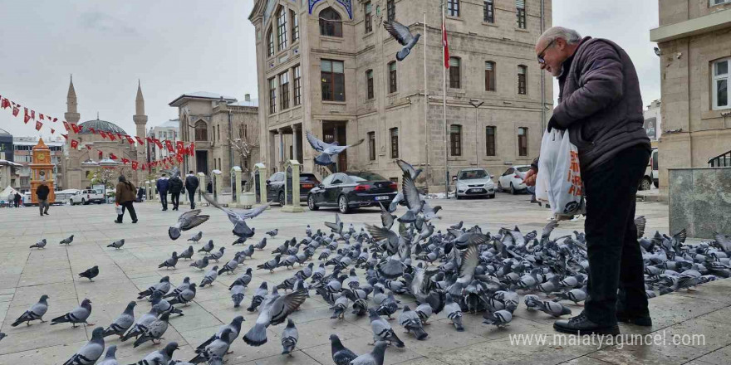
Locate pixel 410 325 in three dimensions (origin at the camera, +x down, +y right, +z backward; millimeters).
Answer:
(997, 315, -3420)

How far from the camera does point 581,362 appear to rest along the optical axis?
2.80 meters

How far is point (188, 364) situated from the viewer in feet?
9.07

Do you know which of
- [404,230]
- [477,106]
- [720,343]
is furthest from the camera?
[477,106]

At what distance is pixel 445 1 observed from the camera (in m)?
29.3

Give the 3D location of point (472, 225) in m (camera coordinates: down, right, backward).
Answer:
(0.98, 2.43, -11.20)

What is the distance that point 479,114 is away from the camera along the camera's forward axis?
31.0 m

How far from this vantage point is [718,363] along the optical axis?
106 inches

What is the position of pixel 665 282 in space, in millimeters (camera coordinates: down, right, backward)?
(926, 2778, -4547)

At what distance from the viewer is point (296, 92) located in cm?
3509

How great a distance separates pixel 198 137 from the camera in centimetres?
6606

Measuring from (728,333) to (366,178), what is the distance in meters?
15.1

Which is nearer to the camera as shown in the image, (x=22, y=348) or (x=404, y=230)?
(x=22, y=348)

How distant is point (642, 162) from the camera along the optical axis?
3.09 meters

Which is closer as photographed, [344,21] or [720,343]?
[720,343]

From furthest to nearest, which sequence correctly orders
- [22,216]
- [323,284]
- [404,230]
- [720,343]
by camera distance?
[22,216]
[404,230]
[323,284]
[720,343]

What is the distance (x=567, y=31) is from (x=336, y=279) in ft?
9.76

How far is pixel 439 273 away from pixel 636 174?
2.13 m

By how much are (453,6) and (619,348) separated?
98.0 ft

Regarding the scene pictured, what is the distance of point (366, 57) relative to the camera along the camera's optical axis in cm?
3269

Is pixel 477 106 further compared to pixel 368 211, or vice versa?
pixel 477 106

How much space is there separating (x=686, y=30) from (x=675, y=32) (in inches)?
13.1

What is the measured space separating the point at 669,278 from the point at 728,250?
209 cm
